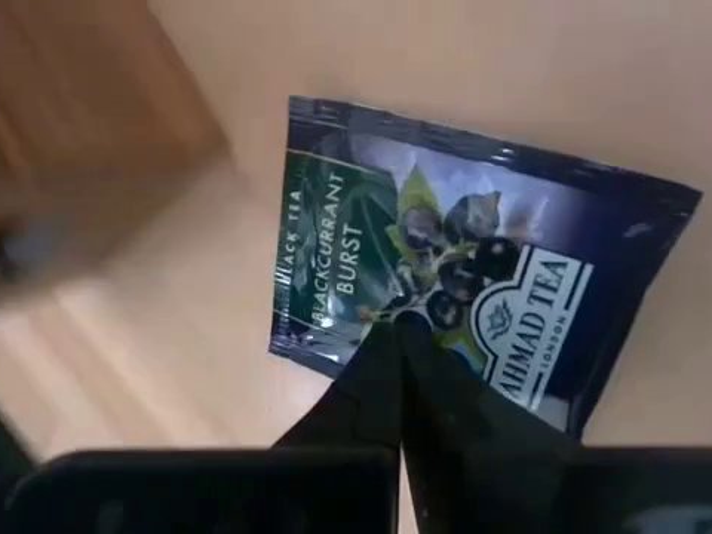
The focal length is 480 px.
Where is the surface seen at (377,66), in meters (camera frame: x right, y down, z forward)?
(0.004, -0.039, 0.093)

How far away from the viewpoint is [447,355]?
3.43 inches

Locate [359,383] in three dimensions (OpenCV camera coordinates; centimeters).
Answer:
(0.1, 1.8, 7.4)

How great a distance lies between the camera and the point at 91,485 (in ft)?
0.11

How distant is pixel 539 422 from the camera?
0.210 feet

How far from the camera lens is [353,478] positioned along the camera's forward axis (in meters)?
0.03

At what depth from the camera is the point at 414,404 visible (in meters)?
0.08

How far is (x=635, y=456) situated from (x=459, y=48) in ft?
0.24

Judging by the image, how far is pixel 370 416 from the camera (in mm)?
64

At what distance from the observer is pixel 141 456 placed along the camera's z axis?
1.37 inches

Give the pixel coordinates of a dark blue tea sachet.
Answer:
(479, 252)

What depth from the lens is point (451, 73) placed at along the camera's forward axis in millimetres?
87

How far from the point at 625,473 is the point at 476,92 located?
70mm
